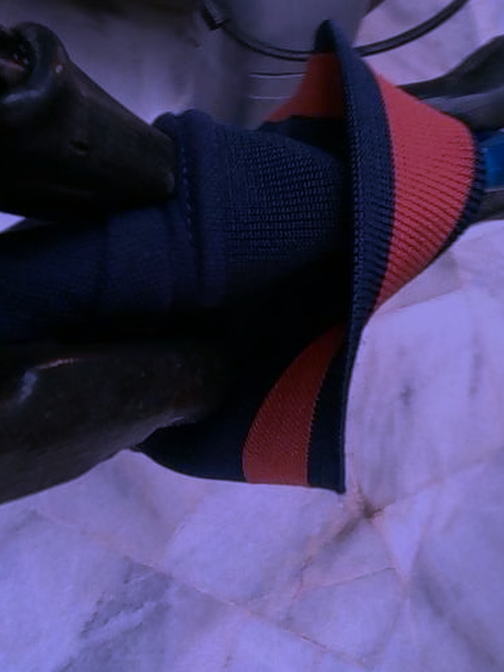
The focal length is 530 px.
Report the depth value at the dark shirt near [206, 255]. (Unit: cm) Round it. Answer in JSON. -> {"result_cm": 7}
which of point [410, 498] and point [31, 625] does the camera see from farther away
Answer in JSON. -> {"result": "point [410, 498]"}
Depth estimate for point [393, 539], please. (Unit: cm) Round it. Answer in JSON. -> {"result_cm": 91}
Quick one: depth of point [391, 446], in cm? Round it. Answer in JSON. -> {"result_cm": 93}
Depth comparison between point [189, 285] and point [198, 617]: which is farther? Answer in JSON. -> {"result": "point [198, 617]"}
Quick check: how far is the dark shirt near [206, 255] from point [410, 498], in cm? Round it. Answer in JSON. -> {"result_cm": 96}
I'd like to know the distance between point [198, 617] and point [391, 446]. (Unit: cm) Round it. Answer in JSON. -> {"result_cm": 42}
